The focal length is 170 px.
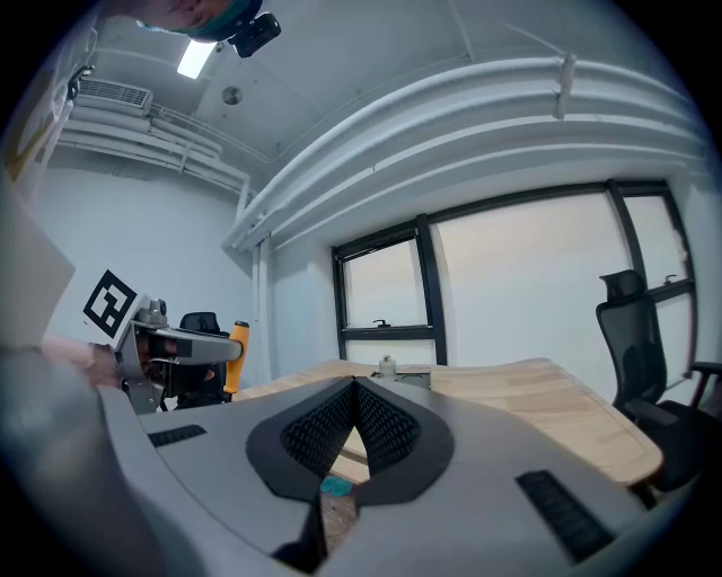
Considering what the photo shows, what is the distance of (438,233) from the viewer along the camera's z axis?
3.865 feet

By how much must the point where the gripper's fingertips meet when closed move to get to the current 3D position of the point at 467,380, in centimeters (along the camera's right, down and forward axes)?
(44.1, 31.5, 47.4)

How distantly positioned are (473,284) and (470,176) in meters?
0.68

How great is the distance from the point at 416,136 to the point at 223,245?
2.00 meters

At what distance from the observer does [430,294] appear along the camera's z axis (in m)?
1.11

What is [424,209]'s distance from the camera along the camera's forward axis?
43.22 inches

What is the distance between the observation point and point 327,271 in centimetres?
152.4

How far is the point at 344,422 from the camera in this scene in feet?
0.30

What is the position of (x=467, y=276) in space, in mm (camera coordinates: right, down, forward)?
(730, -92, 1055)

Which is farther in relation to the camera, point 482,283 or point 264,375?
point 264,375

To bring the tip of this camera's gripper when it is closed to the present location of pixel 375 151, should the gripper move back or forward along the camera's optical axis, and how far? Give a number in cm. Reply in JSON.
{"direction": "forward", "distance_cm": 68.1}

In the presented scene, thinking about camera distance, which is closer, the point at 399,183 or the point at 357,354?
the point at 399,183

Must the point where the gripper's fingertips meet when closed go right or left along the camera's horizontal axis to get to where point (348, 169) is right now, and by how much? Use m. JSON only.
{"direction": "left", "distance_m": 0.070}

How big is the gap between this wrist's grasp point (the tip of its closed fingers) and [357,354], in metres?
1.44

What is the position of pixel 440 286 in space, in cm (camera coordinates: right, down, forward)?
(53.2, -2.1, 107.9)

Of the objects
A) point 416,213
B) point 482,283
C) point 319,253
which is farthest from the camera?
point 319,253

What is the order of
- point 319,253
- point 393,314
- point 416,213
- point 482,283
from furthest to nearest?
1. point 319,253
2. point 393,314
3. point 416,213
4. point 482,283

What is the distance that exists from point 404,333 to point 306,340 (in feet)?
2.68

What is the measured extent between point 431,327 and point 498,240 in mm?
756

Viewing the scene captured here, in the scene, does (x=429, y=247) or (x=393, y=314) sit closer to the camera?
(x=429, y=247)

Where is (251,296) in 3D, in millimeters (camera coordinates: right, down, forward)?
(-1269, 80, 1774)

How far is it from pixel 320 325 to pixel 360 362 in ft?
1.56

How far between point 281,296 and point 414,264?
1.31 m

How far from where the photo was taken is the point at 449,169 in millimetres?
846

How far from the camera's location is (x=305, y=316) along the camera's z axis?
4.674 ft

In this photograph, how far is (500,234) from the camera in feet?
3.07

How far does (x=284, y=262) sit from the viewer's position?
1670 millimetres
